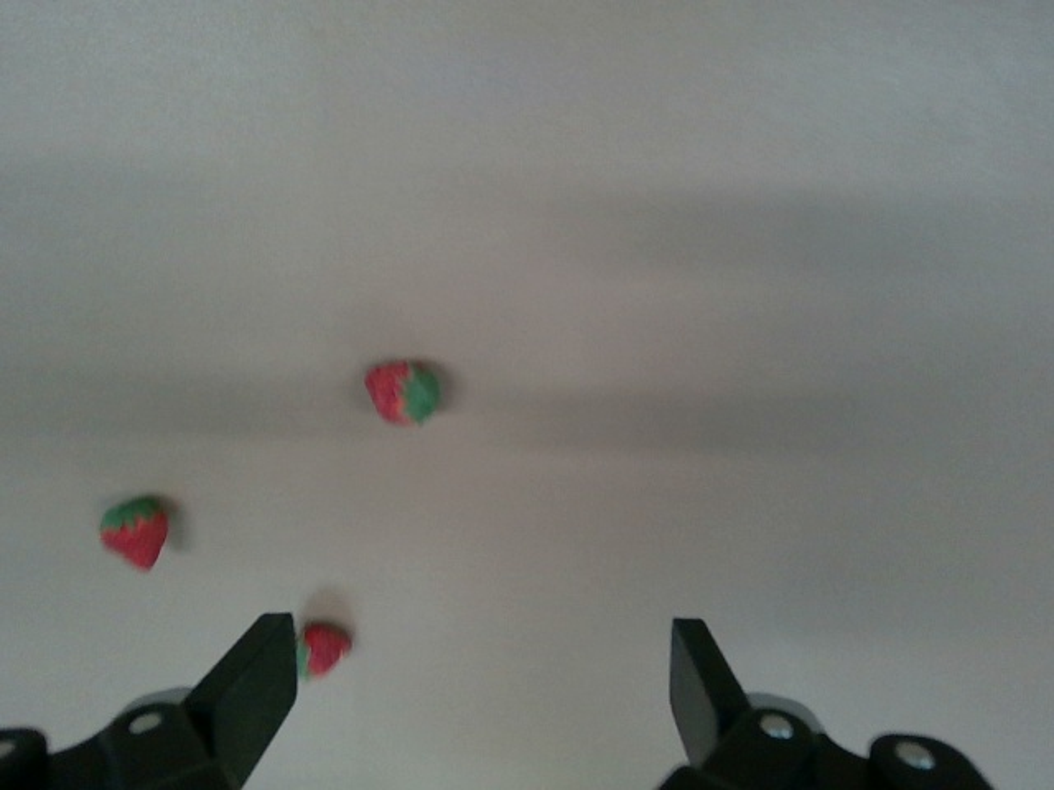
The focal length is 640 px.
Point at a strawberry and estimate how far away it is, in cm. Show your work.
Location: (134, 530)
Opposite edges: (111, 509), (163, 544)
Size in the image = √((163 − 111)² + (544 − 509)²) = 63 px
Physical size ≈ 3.3 cm
Distance = focal length × physical size / size in the image = 640 × 3.3 / 63 = 33.5 cm
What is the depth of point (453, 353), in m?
0.326
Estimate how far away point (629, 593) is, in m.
0.392
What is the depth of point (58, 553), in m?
0.370
